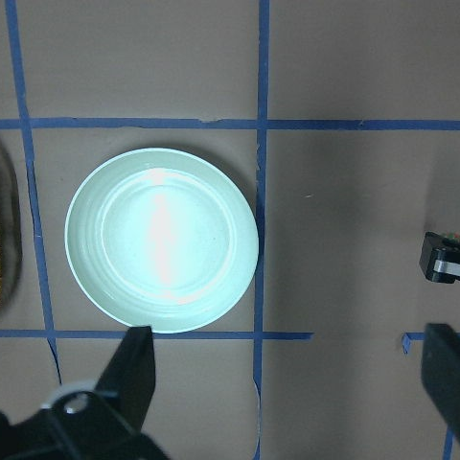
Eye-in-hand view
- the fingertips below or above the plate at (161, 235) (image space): Below
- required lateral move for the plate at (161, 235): Left
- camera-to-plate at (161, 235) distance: 47 cm
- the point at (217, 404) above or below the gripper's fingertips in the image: Below
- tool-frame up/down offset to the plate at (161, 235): 3 cm down
